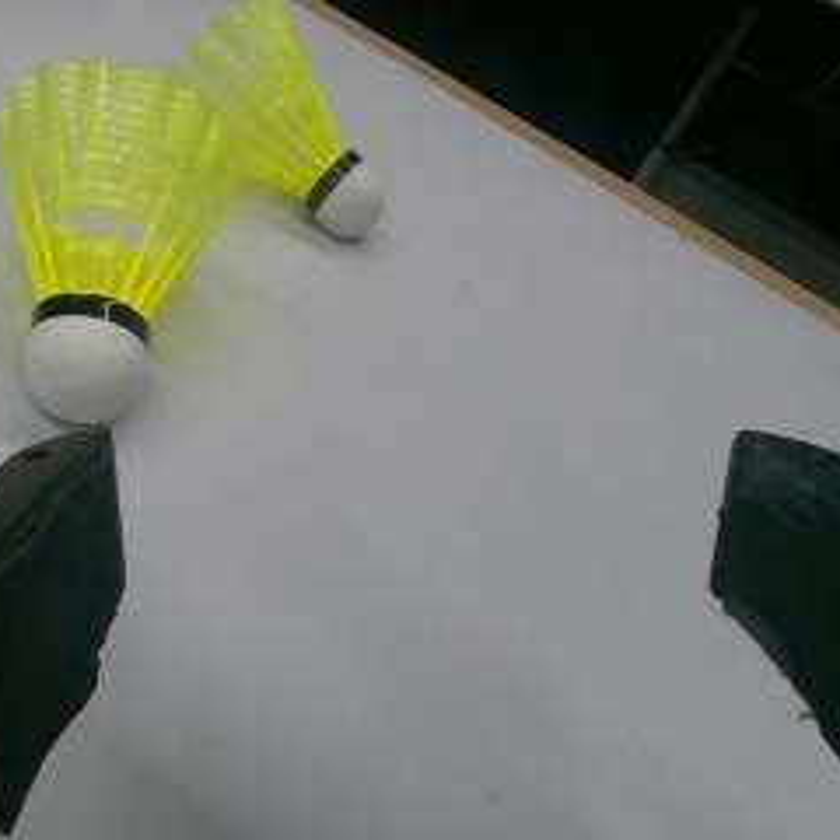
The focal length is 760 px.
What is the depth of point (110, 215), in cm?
17.6
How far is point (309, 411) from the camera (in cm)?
20.9
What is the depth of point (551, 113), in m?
1.60
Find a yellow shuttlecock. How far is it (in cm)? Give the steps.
Position in the image: (120, 148)
Endpoints: (109, 61), (146, 378)
Span in pixels = √((146 − 109)² + (378 − 61)²) = 319 px
True span ≈ 7.5 cm
Depth = focal length × true span ÷ span in pixels = 760 × 7.5 ÷ 319 = 17.9 cm
